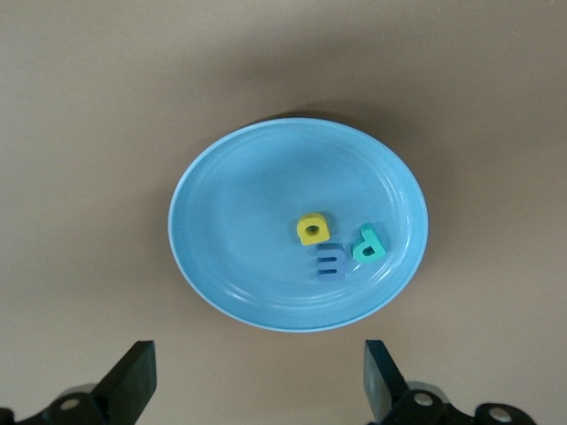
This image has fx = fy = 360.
Does the blue plate located at <234, 219> sit beyond the 12 centimetres mark from the camera?
Answer:
yes
Say the depth of point <479, 132>. Measure in cm.
Answer:
around 25.1 centimetres
Depth reading at point <197, 23>? Measure in cm.
Answer:
around 22.1 centimetres
how far is point <197, 23> from the blue plate located at <234, 219> in real life
Measure in cm.
Answer:
around 14.2 centimetres
Which object has the greater depth, point <506, 13> or point <547, 377>?
Answer:
point <547, 377>
Would you say point <7, 127> sits under 45 centimetres away from the camera?
Answer:
yes
What's farther from the viewpoint: point <499, 381> or point <72, 52>?
Answer:
point <499, 381>
